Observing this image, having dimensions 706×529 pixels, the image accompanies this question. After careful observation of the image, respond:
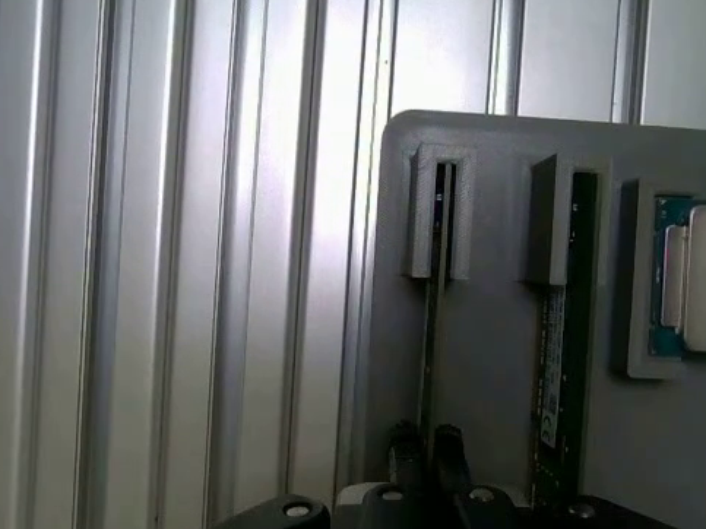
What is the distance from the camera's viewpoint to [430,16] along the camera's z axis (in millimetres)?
179

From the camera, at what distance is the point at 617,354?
6.62 inches

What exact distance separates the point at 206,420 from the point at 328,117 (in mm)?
100

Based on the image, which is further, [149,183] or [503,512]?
[149,183]

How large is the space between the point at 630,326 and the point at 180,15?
6.46 inches

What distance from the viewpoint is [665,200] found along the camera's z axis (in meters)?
0.161

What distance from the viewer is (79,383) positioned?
0.177 m

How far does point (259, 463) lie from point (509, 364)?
3.24 inches

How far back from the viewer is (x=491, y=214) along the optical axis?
0.171 m

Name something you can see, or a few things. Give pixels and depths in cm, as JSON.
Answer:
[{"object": "holder", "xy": [493, 360], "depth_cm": 17.0}, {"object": "ram", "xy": [431, 314], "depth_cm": 16.5}]

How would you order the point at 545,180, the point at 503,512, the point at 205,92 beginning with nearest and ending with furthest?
the point at 503,512 < the point at 545,180 < the point at 205,92

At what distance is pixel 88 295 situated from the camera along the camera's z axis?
17.8 centimetres

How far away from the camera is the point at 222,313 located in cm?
17.9

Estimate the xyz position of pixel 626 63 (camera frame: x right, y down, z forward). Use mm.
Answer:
(87, -64, 180)

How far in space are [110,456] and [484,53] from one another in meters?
0.170

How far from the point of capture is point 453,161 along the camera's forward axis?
150 mm

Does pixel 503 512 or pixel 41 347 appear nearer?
pixel 503 512

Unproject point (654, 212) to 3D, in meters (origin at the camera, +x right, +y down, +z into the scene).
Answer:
(0.087, -0.015, 0.163)
